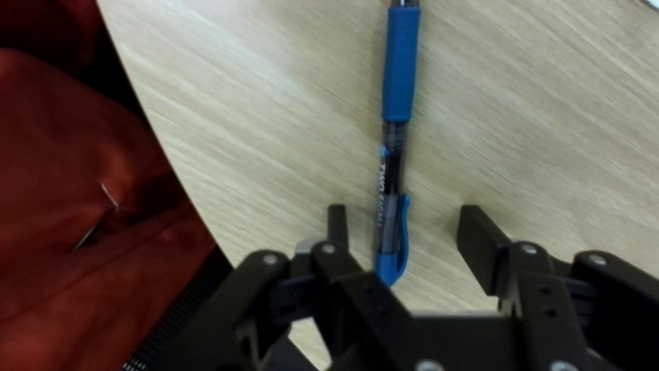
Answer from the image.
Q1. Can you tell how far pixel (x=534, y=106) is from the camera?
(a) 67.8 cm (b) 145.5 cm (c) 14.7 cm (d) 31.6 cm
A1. c

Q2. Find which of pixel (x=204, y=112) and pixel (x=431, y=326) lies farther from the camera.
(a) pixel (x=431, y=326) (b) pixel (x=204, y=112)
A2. b

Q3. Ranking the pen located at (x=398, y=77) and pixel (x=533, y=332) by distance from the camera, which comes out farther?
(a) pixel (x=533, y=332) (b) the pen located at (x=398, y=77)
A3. b

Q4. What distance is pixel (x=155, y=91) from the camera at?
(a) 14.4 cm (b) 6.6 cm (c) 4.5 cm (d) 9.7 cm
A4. a

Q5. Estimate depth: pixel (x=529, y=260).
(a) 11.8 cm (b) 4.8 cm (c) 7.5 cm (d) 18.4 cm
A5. a

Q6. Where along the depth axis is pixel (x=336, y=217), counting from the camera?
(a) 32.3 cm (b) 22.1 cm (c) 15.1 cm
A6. c

